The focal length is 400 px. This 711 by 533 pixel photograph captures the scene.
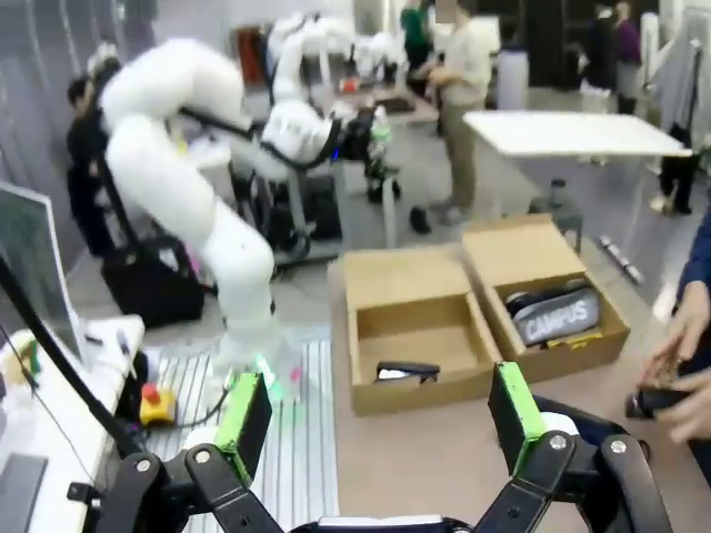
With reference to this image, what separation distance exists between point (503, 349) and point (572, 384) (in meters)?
0.15

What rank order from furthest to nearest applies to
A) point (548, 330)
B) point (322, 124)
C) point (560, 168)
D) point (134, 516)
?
point (560, 168), point (322, 124), point (548, 330), point (134, 516)

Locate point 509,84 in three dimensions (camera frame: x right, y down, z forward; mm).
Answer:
(1852, -2285, 4269)

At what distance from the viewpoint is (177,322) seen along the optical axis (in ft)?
7.25

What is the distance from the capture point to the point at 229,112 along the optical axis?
2.461 feet

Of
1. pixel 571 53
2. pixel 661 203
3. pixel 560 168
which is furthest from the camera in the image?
pixel 571 53

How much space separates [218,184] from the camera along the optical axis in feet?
8.21

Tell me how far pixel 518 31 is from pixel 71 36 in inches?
216.82

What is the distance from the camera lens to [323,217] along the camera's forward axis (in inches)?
114.31

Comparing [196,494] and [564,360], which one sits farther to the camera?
[564,360]

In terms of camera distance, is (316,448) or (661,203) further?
(661,203)

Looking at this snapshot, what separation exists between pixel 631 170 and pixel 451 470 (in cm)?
403.5

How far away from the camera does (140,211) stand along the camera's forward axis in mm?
2496

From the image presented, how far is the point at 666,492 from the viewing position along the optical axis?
0.42 metres

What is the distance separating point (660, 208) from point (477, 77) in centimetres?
198.7

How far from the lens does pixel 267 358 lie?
873 mm

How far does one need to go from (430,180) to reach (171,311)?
2485 millimetres

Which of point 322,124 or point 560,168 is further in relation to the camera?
point 560,168

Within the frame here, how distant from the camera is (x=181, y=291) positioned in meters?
2.11

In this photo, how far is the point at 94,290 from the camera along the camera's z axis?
8.247ft

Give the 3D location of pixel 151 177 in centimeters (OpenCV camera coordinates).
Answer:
(-32.9, -15.6, 58.1)

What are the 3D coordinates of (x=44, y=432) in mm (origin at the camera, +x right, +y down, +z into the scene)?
(-726, 370, 690)

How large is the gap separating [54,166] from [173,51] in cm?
328.3
